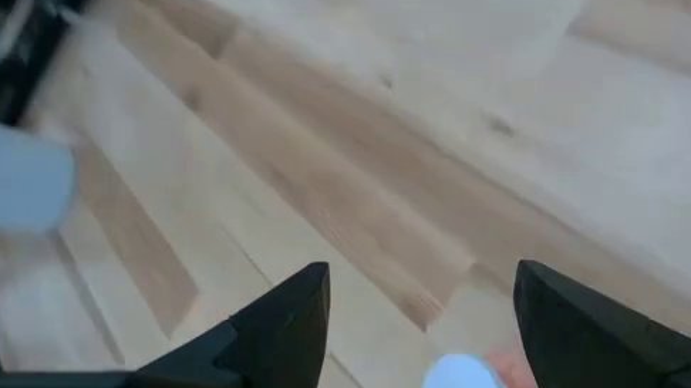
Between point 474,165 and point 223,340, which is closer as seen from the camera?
point 223,340

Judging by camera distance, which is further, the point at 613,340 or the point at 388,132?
the point at 388,132

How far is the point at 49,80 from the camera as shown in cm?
56.1

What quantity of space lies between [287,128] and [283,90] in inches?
1.17

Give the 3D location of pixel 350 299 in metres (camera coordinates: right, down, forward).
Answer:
(0.003, 0.057, 0.250)

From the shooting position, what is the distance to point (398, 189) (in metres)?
0.248

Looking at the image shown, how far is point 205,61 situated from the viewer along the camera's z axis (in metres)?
0.381

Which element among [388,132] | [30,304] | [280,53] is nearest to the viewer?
[388,132]

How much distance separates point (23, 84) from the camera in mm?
563

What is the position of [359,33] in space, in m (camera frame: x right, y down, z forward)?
(0.009, -0.100, 0.289)

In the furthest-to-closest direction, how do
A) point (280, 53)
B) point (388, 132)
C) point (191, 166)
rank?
point (191, 166), point (280, 53), point (388, 132)

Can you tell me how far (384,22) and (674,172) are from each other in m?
0.178

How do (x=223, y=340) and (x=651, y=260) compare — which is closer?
(x=223, y=340)

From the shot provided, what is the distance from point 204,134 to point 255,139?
2.33 inches

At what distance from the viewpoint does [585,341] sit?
7.2 centimetres

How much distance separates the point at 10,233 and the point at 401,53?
1.617 ft

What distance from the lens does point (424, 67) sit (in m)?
0.255

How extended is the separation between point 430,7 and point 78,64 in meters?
0.426

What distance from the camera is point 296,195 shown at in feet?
0.953

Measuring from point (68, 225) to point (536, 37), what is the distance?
0.437 m

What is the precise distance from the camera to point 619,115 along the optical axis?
0.190 meters

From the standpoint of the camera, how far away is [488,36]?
235 millimetres

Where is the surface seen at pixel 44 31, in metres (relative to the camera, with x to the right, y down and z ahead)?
(-0.338, -0.182, 0.544)
